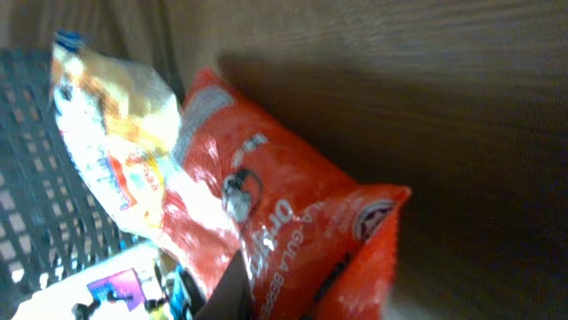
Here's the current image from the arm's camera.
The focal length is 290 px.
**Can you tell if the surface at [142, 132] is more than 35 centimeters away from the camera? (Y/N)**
N

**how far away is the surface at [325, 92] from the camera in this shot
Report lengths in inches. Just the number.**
3.6

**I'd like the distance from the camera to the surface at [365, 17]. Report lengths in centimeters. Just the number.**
7.1

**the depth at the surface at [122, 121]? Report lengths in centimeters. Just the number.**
20.4

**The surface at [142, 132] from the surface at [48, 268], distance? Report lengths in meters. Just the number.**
0.412

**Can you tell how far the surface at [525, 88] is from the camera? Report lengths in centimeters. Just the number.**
4.8

